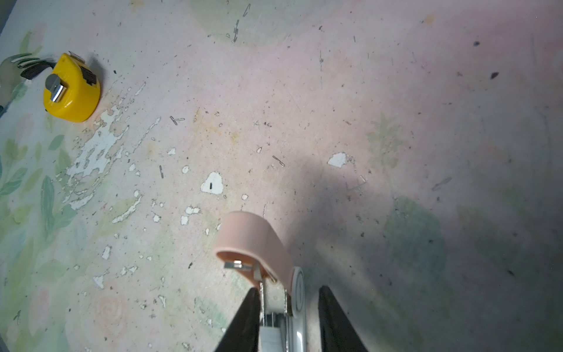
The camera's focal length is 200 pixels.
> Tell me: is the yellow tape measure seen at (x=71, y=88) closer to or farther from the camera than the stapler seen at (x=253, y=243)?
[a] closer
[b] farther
b
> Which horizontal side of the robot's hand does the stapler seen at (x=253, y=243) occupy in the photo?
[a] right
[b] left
b
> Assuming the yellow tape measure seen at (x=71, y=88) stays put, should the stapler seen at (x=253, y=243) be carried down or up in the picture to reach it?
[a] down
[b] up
b
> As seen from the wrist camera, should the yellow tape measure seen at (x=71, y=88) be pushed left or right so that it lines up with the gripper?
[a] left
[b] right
b
